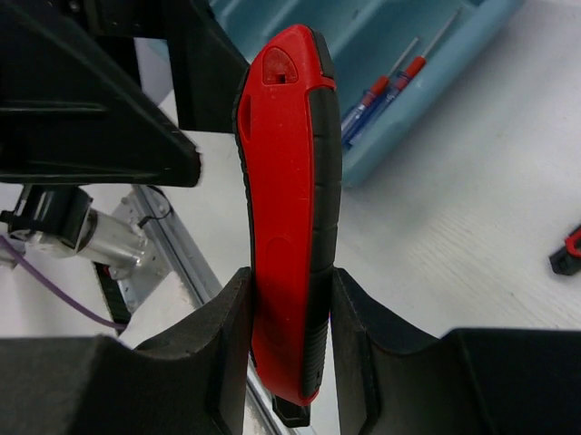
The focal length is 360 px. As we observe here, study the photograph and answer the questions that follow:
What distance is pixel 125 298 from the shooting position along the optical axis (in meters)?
0.49

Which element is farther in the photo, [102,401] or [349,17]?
[349,17]

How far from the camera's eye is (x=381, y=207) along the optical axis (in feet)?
1.16

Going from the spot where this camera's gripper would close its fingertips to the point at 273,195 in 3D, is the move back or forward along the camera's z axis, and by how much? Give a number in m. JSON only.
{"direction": "back", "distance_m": 0.024}

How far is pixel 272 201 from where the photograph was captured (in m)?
0.13

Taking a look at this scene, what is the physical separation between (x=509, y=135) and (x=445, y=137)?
5.5 centimetres

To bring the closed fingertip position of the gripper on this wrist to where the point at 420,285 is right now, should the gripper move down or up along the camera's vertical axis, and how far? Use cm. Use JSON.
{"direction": "down", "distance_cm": 3.4}

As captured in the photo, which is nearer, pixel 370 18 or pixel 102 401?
pixel 102 401

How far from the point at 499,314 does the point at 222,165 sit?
1.246 feet

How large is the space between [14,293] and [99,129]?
0.74 meters

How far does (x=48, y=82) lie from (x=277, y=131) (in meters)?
0.07

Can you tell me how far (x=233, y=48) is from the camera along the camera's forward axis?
198mm

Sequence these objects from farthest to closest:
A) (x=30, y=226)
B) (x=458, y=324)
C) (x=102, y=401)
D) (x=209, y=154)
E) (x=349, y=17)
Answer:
(x=209, y=154), (x=349, y=17), (x=30, y=226), (x=458, y=324), (x=102, y=401)

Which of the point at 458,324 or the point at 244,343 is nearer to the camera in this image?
the point at 244,343

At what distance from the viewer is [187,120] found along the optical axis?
21.2 centimetres

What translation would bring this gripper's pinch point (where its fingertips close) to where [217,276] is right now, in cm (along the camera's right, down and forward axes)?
(-9.2, 4.6, 28.3)

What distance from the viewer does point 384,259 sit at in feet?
1.09

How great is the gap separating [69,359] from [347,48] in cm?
38.8

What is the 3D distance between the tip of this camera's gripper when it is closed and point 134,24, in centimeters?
15.0

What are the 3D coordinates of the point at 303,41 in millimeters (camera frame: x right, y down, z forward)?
(3, -56, 110)

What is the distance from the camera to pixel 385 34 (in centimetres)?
37.8

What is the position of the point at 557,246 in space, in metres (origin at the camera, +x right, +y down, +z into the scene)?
(0.199, 0.020, 0.267)

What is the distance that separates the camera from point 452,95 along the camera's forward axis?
0.36 meters

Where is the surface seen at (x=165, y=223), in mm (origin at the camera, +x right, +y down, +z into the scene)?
(-187, 5, 517)

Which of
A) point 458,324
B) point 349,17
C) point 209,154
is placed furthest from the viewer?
point 209,154

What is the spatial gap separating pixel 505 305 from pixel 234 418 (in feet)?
0.84

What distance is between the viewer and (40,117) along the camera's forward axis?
12.0 centimetres
